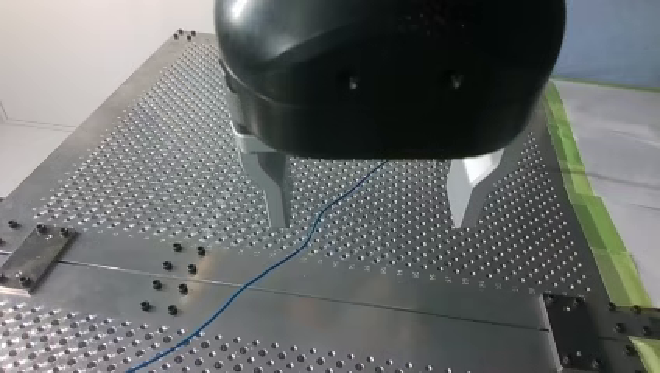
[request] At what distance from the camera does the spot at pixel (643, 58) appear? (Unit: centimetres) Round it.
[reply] 113
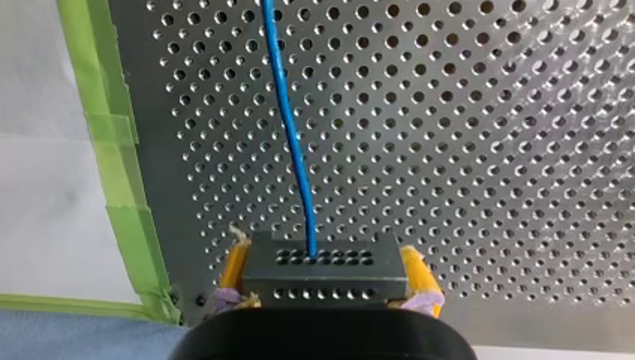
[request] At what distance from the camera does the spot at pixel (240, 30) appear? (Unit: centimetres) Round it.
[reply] 32
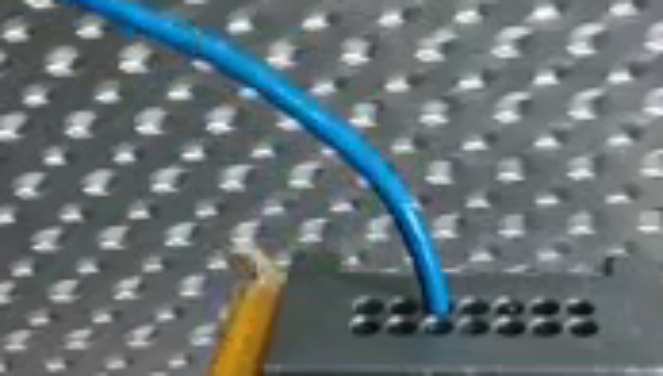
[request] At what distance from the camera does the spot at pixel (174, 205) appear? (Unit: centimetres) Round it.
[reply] 34
